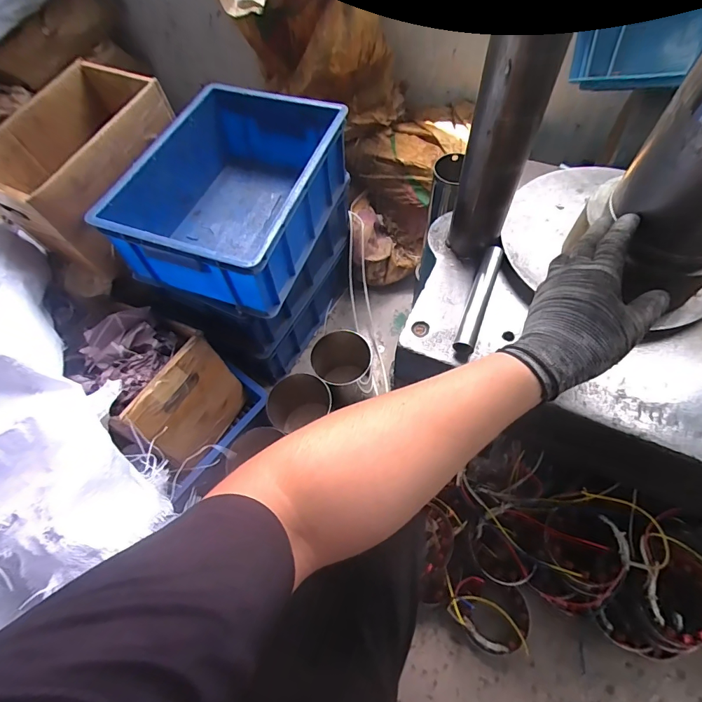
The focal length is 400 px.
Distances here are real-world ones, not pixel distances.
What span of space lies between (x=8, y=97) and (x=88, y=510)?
1.26m

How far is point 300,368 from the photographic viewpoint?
0.99m

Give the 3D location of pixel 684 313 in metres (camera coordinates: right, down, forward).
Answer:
(0.374, -0.042, 0.450)

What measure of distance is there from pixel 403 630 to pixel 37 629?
32.7 centimetres

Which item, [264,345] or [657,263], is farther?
[264,345]

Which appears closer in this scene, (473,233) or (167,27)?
(473,233)

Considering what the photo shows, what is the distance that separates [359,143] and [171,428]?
771mm

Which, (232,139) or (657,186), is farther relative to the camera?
(232,139)

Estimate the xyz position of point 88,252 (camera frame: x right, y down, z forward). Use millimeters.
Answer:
(-474, -178, 725)

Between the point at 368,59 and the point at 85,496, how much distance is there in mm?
970

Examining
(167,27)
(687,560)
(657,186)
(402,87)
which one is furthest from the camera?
(167,27)

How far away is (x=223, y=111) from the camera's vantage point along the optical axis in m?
0.83

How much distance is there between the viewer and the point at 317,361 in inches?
32.36

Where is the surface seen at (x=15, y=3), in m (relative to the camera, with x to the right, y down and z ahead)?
(-0.845, -0.875, 1.008)

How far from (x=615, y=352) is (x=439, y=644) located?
63.4 cm

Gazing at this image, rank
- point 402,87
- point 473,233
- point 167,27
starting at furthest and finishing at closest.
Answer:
point 167,27
point 402,87
point 473,233

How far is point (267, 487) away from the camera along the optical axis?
0.28m

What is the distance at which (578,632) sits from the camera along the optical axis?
68.3 cm

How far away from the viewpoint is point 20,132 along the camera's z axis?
72.2 centimetres

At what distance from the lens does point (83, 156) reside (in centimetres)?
65.4

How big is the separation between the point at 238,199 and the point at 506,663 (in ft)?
3.30

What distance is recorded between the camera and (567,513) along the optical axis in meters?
0.64

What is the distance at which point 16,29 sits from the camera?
102.3 cm
